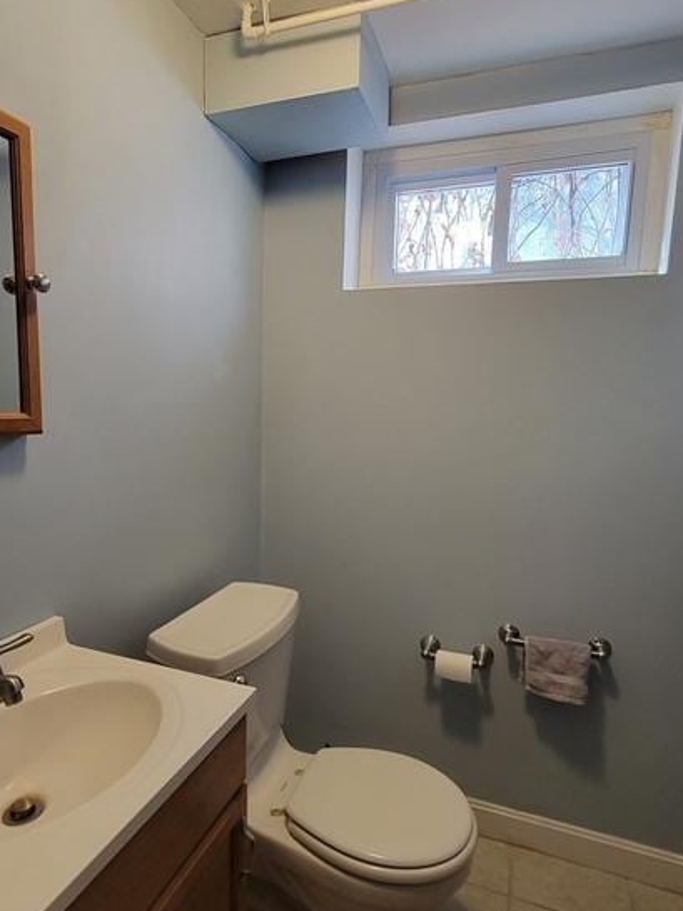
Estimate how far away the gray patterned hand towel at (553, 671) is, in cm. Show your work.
Endpoints: (557, 638), (558, 703)
Actual size ≈ 18.4 cm
Size in pixels = sqrt((558 - 557)^2 + (703 - 638)^2) = 65 px
Focal length ≈ 570 px
Depth = focal length * actual size / size in pixels = 570 * 18.4 / 65 = 161.4 cm
